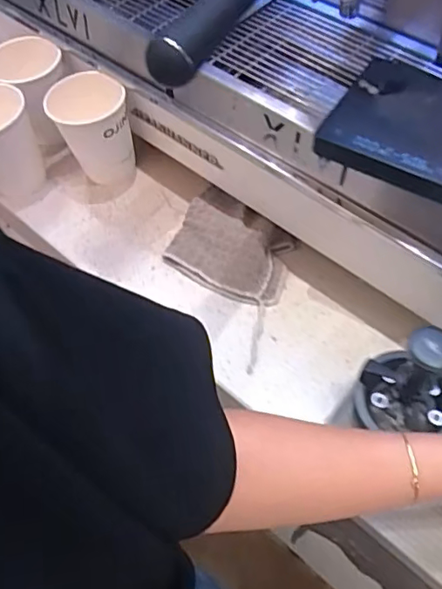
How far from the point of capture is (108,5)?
0.600 meters

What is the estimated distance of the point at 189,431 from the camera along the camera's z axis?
11.68 inches

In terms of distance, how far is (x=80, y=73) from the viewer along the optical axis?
62.3 cm

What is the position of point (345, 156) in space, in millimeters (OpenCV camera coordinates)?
(100, -112, 426)

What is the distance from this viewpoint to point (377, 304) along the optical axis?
0.550m

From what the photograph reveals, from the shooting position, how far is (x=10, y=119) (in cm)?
60.5

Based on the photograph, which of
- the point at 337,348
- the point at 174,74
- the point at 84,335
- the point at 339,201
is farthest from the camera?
the point at 337,348

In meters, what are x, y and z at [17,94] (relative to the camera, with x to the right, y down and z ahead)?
(-0.225, -0.224, 0.614)

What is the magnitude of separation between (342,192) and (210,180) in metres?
0.193

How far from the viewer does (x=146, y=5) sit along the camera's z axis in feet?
1.926

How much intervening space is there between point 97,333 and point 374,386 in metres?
0.280

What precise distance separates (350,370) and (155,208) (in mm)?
295

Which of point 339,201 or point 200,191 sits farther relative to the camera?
point 200,191

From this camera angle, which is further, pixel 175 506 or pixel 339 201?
pixel 339 201

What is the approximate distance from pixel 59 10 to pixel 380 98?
0.405 meters

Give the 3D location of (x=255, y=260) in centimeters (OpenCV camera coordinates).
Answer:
(3.8, -3.7, 58.1)

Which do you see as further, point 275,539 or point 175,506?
point 275,539

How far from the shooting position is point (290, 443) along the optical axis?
346 mm

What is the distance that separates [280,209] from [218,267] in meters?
0.093

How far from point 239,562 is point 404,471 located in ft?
2.854

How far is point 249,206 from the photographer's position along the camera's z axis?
602mm

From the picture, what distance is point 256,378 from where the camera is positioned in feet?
1.746

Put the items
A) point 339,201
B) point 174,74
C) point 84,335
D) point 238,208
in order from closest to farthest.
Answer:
point 84,335
point 174,74
point 339,201
point 238,208
